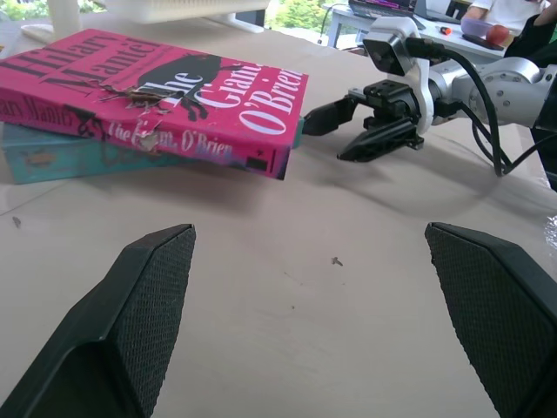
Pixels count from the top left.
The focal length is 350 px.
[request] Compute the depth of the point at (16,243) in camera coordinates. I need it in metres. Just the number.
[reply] 0.199
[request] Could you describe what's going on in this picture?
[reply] Two stacked books lie on a pale tabletop, with a robot arm's black gripper reaching in beside them. Another pair of dark gripper jaws frames the view from the bottom corners. In the background there is another table with a laptop, and some greenery outside.
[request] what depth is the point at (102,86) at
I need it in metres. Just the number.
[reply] 0.252
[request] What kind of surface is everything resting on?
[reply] It's a pale, light-coloured tabletop with a few small specks on it.
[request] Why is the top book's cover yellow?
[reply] It isn't yellow; it's bright pink.
